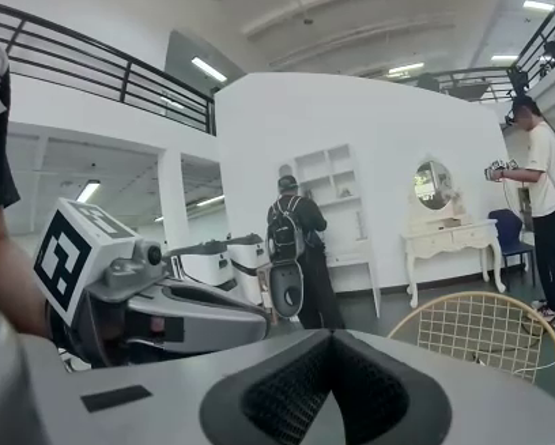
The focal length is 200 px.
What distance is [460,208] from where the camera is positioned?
1692mm

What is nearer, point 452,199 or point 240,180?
point 452,199

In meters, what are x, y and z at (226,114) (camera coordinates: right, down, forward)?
(-0.886, -1.735, 3.265)

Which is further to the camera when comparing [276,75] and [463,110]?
[276,75]

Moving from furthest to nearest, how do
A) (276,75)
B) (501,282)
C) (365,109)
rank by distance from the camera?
(276,75) → (365,109) → (501,282)

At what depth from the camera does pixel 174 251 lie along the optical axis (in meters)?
1.94

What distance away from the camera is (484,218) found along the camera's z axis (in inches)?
61.27

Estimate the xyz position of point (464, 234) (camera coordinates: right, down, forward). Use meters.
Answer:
(1.726, 0.101, 1.418)

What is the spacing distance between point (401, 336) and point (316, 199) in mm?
1756

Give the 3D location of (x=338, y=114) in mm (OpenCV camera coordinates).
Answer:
(702, -1367, 2361)

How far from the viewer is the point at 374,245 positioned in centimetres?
220.0

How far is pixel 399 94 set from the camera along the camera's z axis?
78.09 inches

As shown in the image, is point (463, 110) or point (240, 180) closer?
point (463, 110)

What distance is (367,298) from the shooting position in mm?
2202

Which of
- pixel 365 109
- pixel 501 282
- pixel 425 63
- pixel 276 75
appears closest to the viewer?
pixel 501 282

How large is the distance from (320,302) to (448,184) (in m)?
1.90

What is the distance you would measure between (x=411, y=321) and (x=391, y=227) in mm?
1076

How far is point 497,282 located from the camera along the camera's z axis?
1231 mm

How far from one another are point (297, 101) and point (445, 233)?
2.48 meters

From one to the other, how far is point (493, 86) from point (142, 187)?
7535 mm

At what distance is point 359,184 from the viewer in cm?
217.0

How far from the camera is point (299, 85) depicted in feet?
8.58

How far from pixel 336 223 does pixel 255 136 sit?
5.721 feet
